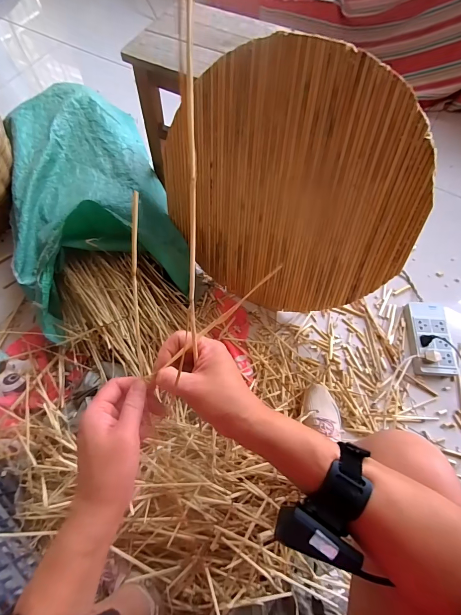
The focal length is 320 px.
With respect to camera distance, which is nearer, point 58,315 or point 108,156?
point 58,315

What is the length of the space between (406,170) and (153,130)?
1.946 ft

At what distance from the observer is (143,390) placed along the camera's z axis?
0.319 metres

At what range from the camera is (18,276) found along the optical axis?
31.12 inches

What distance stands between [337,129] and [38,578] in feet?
2.314

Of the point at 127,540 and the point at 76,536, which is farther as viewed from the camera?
the point at 127,540

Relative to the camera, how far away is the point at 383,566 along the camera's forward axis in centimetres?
27.7

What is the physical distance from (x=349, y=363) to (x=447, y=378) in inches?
10.24

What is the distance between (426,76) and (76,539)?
1.713 metres

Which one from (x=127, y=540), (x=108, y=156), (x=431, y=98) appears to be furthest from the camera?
(x=431, y=98)

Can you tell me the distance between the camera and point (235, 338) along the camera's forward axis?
839mm

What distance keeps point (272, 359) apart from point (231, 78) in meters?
0.627

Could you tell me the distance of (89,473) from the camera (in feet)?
0.894

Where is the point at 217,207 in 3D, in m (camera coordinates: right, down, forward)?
(-0.032, -0.240, 0.754)

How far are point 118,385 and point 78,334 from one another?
513 mm

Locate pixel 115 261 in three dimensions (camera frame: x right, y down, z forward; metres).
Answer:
(-0.298, -0.119, 0.807)

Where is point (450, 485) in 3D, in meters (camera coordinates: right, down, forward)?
(0.213, 0.173, 0.315)

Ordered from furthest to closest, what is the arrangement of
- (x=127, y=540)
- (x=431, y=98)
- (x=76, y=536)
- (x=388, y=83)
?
(x=431, y=98) > (x=127, y=540) > (x=388, y=83) > (x=76, y=536)

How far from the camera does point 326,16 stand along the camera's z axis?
130.7 cm

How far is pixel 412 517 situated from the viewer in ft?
0.850

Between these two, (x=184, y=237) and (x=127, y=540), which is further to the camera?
(x=184, y=237)

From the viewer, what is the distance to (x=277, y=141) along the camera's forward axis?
618 mm

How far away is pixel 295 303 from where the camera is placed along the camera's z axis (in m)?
0.863
